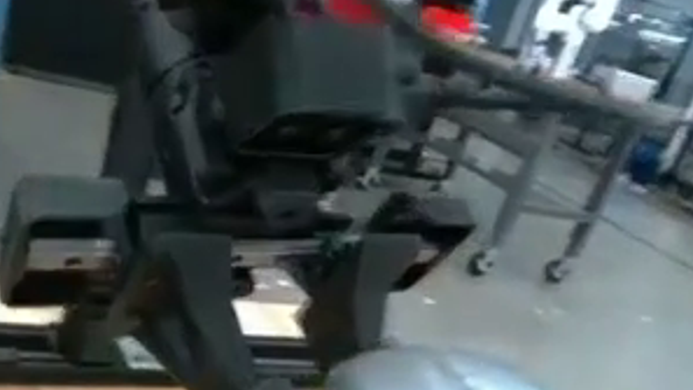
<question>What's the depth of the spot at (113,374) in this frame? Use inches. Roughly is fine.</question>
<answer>26 inches</answer>
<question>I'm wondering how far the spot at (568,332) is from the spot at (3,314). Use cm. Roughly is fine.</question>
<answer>302 centimeters</answer>
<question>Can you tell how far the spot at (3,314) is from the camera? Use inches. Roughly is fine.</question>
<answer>28 inches</answer>
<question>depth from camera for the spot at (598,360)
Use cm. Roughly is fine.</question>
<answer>321 centimeters</answer>
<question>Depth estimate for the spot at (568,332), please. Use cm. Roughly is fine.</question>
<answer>339 centimeters</answer>
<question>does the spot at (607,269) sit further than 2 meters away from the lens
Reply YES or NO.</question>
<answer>YES</answer>
